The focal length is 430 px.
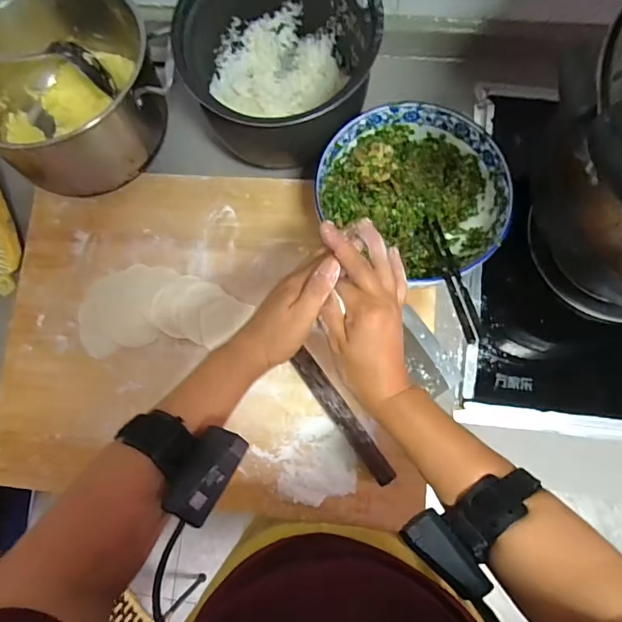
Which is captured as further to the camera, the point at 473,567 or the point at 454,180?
the point at 454,180

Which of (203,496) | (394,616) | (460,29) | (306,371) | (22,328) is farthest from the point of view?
(460,29)

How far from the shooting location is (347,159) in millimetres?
573

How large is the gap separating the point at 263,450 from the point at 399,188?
0.36 meters

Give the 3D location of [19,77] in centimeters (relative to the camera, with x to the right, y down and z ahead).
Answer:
(-42.3, -33.3, 64.7)

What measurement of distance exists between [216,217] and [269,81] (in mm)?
214

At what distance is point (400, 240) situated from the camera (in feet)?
1.83

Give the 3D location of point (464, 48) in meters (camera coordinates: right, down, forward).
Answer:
(0.213, -0.360, 0.654)

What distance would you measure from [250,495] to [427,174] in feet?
1.50

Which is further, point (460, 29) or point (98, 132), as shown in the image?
point (460, 29)

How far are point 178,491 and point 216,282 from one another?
34.3 cm

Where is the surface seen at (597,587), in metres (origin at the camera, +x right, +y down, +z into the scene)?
(0.186, 0.180, 0.265)

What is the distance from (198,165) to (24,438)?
17.83 inches

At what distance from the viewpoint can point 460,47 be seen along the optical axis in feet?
2.15

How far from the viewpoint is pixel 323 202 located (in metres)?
0.54

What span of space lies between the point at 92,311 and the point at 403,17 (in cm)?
58.3

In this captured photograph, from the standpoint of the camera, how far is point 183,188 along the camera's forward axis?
2.031ft

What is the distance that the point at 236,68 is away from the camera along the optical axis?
2.089 feet

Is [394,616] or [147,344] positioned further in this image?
[147,344]

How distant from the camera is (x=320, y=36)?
0.63 metres

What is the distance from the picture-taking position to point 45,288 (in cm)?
59.7

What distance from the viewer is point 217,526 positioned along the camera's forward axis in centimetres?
121.3

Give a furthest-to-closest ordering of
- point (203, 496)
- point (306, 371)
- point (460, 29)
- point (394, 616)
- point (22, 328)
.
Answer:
1. point (460, 29)
2. point (22, 328)
3. point (306, 371)
4. point (394, 616)
5. point (203, 496)
